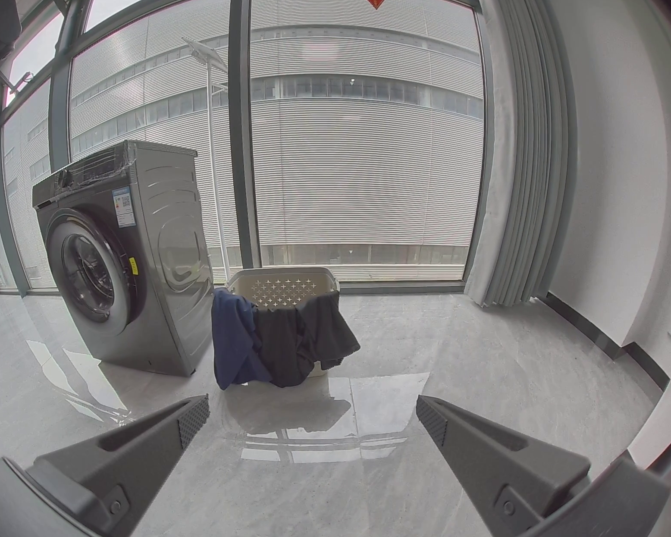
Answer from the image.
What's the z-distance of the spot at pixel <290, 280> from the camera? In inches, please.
34.3 in

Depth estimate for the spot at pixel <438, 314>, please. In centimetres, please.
123.3 cm

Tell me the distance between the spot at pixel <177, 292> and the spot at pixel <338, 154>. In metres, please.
1.064 m

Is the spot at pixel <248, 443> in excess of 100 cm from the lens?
no

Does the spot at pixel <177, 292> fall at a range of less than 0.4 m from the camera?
no

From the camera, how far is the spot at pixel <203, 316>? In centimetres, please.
83.7 cm

